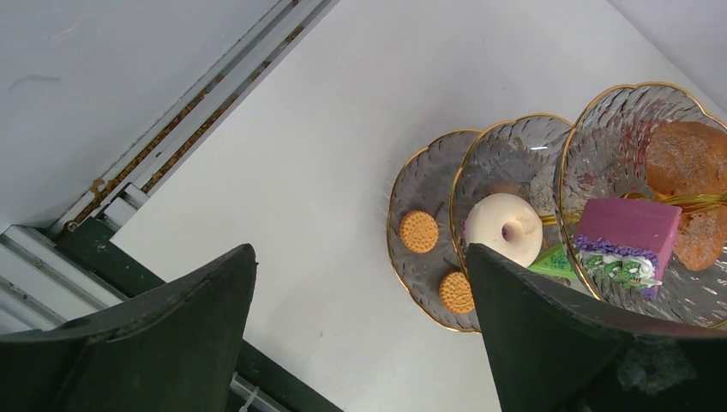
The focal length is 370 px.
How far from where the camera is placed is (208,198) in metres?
0.393

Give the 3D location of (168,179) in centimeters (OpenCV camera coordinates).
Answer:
(-20.7, -2.9, 38.6)

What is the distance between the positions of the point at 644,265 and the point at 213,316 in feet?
0.705

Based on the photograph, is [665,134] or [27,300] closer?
[665,134]

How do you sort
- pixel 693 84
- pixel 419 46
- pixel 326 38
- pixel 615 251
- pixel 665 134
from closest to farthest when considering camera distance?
pixel 615 251 → pixel 665 134 → pixel 326 38 → pixel 419 46 → pixel 693 84

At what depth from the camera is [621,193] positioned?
0.237 m

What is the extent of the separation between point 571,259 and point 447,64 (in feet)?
1.148

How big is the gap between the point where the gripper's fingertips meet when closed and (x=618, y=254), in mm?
153

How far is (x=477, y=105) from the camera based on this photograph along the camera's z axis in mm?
489

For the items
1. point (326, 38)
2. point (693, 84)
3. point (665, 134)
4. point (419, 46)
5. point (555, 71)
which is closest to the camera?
point (665, 134)

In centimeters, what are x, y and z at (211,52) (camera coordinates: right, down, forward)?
(-18.3, -18.3, 43.5)

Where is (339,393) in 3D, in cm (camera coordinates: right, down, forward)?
(-2.8, 20.1, 39.7)

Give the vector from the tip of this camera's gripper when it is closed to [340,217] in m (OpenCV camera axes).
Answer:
(-0.027, -0.006, 0.275)

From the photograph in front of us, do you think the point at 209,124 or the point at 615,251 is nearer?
the point at 615,251

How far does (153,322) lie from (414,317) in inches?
15.00

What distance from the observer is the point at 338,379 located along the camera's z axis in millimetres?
399

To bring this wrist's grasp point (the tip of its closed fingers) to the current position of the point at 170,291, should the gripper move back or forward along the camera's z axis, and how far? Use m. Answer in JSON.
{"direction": "back", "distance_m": 0.054}

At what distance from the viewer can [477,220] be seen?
1.019 ft

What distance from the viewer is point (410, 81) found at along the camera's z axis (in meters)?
0.470

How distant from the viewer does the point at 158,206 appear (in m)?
0.380

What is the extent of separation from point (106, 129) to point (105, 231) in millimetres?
104

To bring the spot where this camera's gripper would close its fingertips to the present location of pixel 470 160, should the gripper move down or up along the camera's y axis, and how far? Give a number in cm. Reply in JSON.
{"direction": "up", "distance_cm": 5.7}

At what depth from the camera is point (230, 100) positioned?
43.4cm

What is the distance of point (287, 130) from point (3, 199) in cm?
26.2

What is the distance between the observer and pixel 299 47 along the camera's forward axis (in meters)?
0.441

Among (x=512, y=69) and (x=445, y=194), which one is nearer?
(x=445, y=194)

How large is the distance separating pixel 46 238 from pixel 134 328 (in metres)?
0.408
